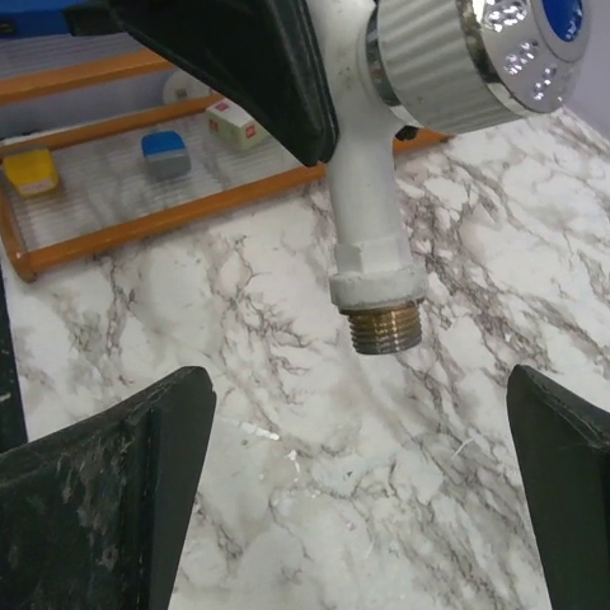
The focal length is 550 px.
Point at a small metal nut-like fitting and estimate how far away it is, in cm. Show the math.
Position in the image: (386, 329)
Endpoints: (353, 334), (419, 325)
Size in pixels = √((419 − 353)² + (334 − 325)²) = 67 px
Actual size ≈ 1.8 cm
Distance from the camera = focal length × actual size ÷ size in pixels = 550 × 1.8 ÷ 67 = 14.8 cm
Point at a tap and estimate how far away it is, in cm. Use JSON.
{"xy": [345, 70], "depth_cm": 13.0}
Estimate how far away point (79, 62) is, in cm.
47.7
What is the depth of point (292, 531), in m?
0.391
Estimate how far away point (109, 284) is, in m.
0.508
